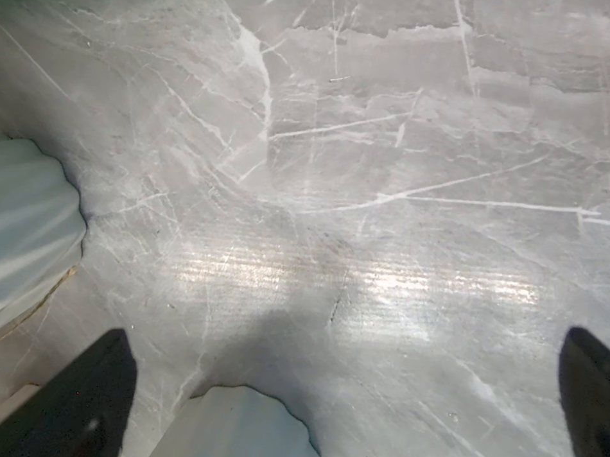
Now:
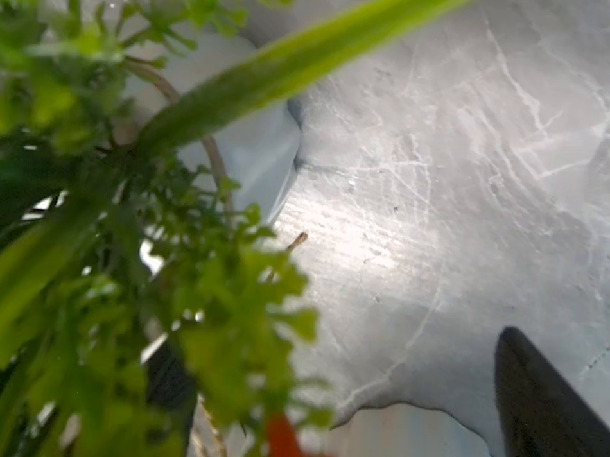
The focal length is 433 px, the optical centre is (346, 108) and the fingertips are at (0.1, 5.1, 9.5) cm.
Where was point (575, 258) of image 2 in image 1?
[286, 235]
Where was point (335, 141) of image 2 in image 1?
[104, 194]
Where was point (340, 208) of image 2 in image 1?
[124, 242]
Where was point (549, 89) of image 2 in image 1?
[222, 116]
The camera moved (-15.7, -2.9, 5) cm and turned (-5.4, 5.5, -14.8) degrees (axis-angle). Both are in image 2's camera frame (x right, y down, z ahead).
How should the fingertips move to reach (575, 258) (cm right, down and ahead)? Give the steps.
Match in image 1: (286, 235)
Lens distortion: small
Corrected for the turn = (286, 235) rotated by (5.4, -5.5, 14.8) degrees = (220, 170)
Shift in x = 220 - 575 = -355 px
Pixels from centre = 220 - 346 = -126 px
Depth = (focal length × move right - pixels from centre × move ahead) / shift = (433 × (-15.7) - (-126) × 5) / (-355) = (-6798.1 - (-630)) / (-355) = -6168.1 / (-355) = 17.4 cm
Right of the camera ≈ 9.2 cm
Down from the camera ≈ 5.6 cm
From the fingertips = (right, down, depth) - fingertips = (9.2, 5.6, 17.4) - (0.1, 5.1, 9.5) = (9.1, 0.5, 7.9) cm
Between the fingers? no
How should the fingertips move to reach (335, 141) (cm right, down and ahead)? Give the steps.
Match in image 1: (104, 194)
Lens distortion: small
Corrected for the turn = (104, 194) rotated by (5.4, -5.5, 14.8) degrees = (39, 83)
Shift in x = 39 - 335 = -296 px
Pixels from centre = 39 - 346 = -307 px
Depth = (focal length × move right - pixels from centre × move ahead) / shift = (433 × (-15.7) - (-307) × 5) / (-296) = (-6798.1 - (-1535)) / (-296) = -5263.1 / (-296) = 17.8 cm
Right of the camera = (x - centre x) × depth / focal length = (335 - 346) × 17.8 / 433 = -0.5 cm
Down from the camera = (y - centre y) × depth / focal length = (141 - 108) × 17.8 / 433 = 1.4 cm
From the fingertips = (right, down, depth) - fingertips = (-0.5, 1.4, 17.8) - (0.1, 5.1, 9.5) = (-0.6, -3.7, 8.3) cm
Between the fingers? no
